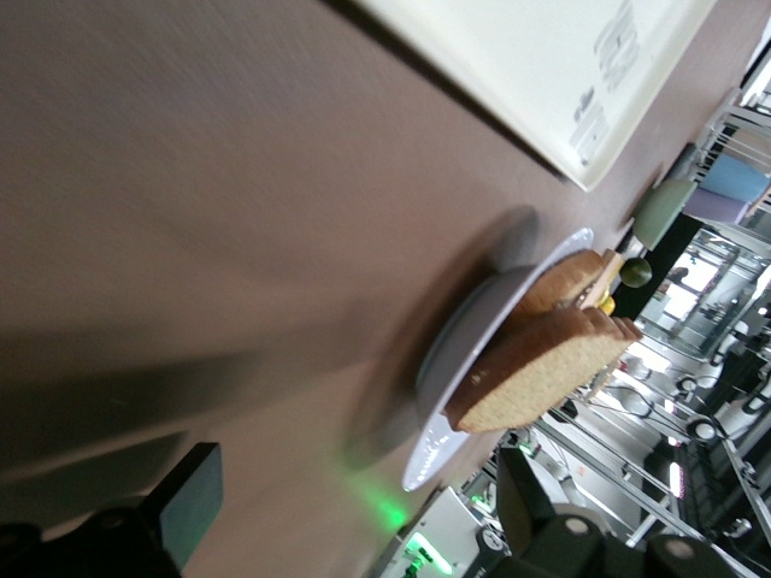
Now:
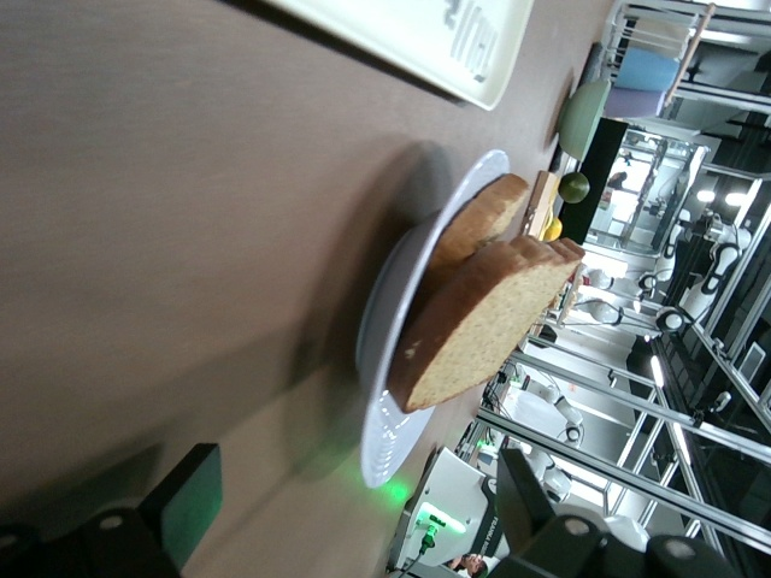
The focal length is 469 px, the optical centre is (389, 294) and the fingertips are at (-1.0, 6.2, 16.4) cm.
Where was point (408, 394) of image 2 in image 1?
[463, 414]
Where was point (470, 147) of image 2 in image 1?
[559, 217]
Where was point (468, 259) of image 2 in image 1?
[544, 314]
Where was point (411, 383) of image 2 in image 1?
[469, 405]
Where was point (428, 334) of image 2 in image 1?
[496, 367]
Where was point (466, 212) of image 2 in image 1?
[550, 274]
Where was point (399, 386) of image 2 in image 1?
[457, 405]
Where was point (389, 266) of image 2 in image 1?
[472, 302]
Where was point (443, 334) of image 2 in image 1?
[509, 370]
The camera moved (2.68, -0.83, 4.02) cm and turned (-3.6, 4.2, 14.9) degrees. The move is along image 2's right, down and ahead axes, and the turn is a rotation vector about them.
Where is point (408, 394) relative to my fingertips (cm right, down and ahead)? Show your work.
Same point in image 1: (463, 414)
Lens distortion: small
Corrected for the turn = (463, 414) rotated by (3.6, -4.2, -14.9) degrees = (452, 364)
Parallax in x = 452 − 408 = 44 px
Pixels from centre = 452 − 389 = 63 px
Depth = (focal length × move right − pixels from centre × move ahead) / parallax = (469 × 2.68 − 63 × 4.02) / 44 = (1256.92 − 253.26) / 44 = 1003.66 / 44 = 22.8 cm
Right of the camera = (x − centre x) × depth / focal length = (408 − 389) × 22.8 / 469 = 0.9 cm
Down from the camera = (y − centre y) × depth / focal length = (394 − 294) × 22.8 / 469 = 4.9 cm
From the fingertips = (right, down, depth) − fingertips = (0.9, 4.9, 22.8) − (-1.0, 6.2, 16.4) = (1.9, -1.3, 6.4) cm
Between the fingers? no
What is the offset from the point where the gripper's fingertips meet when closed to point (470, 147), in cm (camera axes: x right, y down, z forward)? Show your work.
Same point in image 1: (559, 217)
Lens distortion: small
Corrected for the turn = (559, 217) rotated by (3.6, -4.2, -14.9) degrees = (495, 152)
Parallax in x = 495 − 470 = 25 px
Pixels from centre = 495 − 389 = 106 px
Depth = (focal length × move right − pixels from centre × move ahead) / parallax = (469 × 2.68 − 106 × 4.02) / 25 = (1256.92 − 426.12) / 25 = 830.8 / 25 = 33.2 cm
Right of the camera = (x − centre x) × depth / focal length = (470 − 389) × 33.2 / 469 = 5.7 cm
Down from the camera = (y − centre y) × depth / focal length = (147 − 294) × 33.2 / 469 = -10.4 cm
From the fingertips = (right, down, depth) − fingertips = (5.7, -10.4, 33.2) − (-1.0, 6.2, 16.4) = (6.7, -16.6, 16.8) cm
Between the fingers? no
